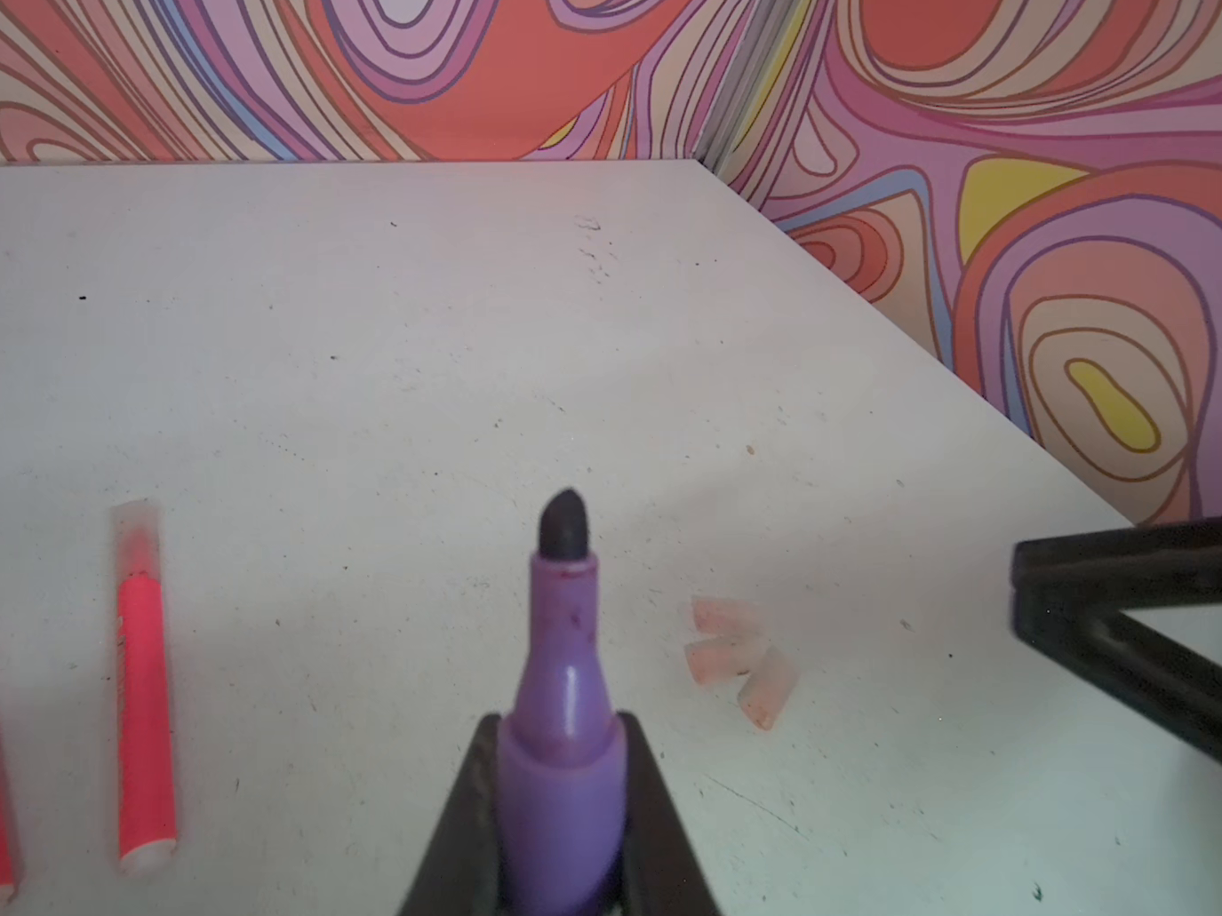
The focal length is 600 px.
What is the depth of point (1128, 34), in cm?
49.8
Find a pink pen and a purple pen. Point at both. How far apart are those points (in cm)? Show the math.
Pink pen: pixel (146, 718), depth ≈ 21.2 cm
Purple pen: pixel (560, 736), depth ≈ 6.4 cm
Offset in the image plane ≈ 16.0 cm
Depth offset = 21.2 - 6.4 = 14.8 cm
Straight-line distance = sqrt(offset in the image plane^2 + depth offset^2) = sqrt(16.0^2 + 14.8^2) = 21.8 cm
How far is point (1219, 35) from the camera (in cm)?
45.9
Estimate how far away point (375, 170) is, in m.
0.540
